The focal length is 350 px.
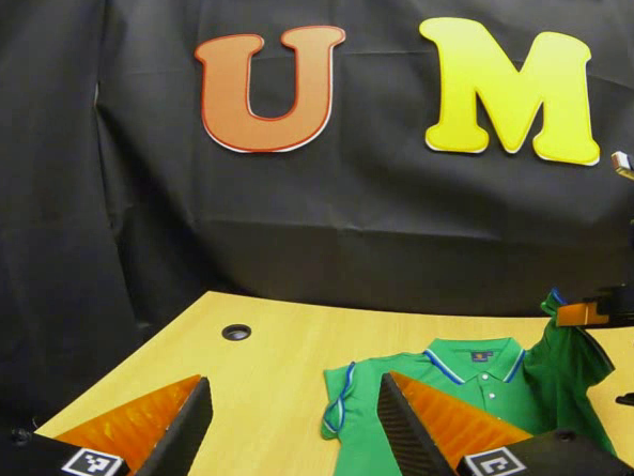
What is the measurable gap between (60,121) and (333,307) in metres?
0.664

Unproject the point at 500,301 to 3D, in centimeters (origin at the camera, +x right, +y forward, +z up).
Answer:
(34.9, 57.0, -13.2)

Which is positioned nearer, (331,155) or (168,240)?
(331,155)

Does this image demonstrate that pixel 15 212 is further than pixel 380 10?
No

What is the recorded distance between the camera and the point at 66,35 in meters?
0.404

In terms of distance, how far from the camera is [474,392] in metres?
0.378

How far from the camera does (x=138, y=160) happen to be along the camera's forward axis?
1.954ft

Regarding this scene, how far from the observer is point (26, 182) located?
425mm

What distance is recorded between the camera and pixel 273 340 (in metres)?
0.533

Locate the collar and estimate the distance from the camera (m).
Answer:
(472,353), 0.466 m

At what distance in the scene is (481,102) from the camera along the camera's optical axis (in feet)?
1.553

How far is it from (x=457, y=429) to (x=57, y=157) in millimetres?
689

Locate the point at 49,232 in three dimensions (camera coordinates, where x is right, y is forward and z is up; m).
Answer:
(-0.484, 0.483, 0.014)

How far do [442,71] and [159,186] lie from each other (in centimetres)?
57.0

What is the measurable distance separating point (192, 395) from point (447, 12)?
670 millimetres

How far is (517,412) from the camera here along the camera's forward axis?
0.324 meters

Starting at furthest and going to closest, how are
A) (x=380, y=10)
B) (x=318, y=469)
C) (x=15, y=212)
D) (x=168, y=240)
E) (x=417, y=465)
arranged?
(x=168, y=240) → (x=380, y=10) → (x=15, y=212) → (x=318, y=469) → (x=417, y=465)

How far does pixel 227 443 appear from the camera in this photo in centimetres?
31.4
